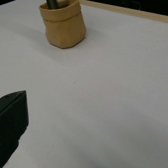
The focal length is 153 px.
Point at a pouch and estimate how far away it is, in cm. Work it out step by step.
Pixel: (63, 24)
Opposite edges: (45, 27), (83, 18)
Apparent span = √((83 − 45)² + (27 − 18)²) = 39 px
True span ≈ 7.6 cm
Depth = focal length × true span ÷ apparent span = 153 × 7.6 ÷ 39 = 29.8 cm
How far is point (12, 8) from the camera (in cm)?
53.2
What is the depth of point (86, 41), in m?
0.324
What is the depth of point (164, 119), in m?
0.179
